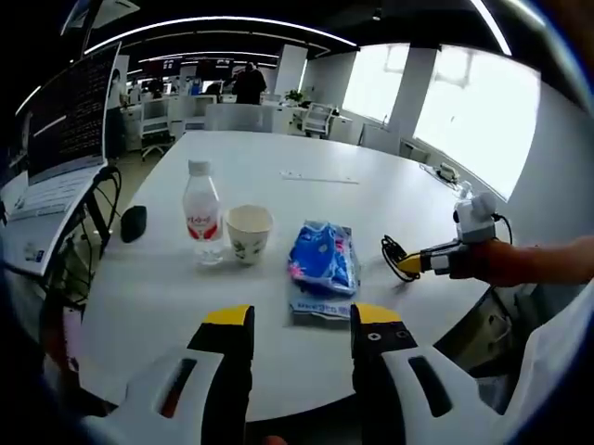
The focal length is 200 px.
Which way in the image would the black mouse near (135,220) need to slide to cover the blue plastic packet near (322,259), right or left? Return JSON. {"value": "right"}
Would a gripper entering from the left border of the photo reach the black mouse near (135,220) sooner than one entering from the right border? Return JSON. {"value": "yes"}
